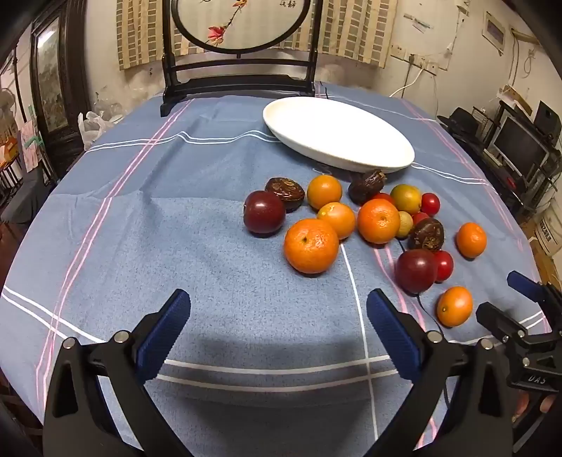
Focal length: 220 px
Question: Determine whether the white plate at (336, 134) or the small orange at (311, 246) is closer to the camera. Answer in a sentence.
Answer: In the comparison between the white plate at (336, 134) and the small orange at (311, 246), the closer to the camera is the small orange.

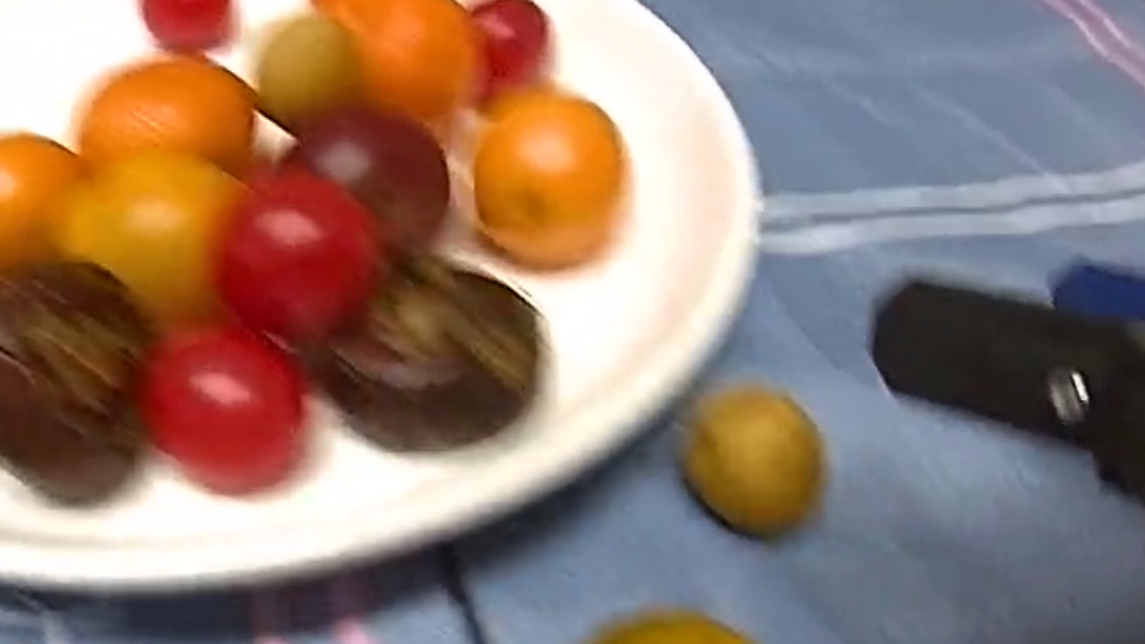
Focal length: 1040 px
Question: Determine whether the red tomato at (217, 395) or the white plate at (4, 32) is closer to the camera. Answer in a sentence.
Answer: In the comparison between the red tomato at (217, 395) and the white plate at (4, 32), the closer to the camera is the red tomato.

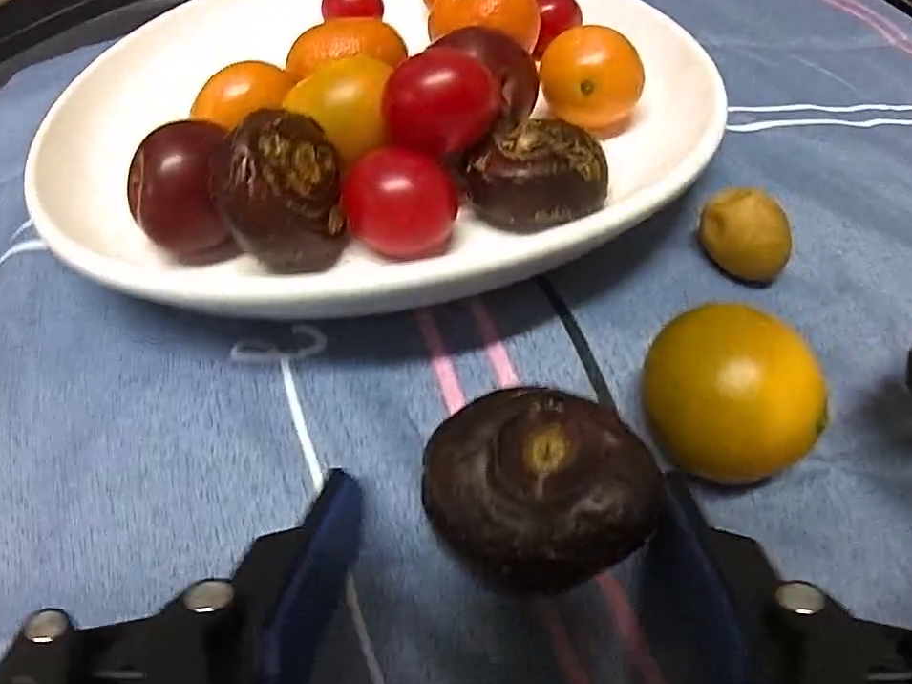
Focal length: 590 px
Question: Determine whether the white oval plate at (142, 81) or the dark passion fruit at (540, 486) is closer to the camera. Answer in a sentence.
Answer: In the comparison between the white oval plate at (142, 81) and the dark passion fruit at (540, 486), the closer to the camera is the dark passion fruit.

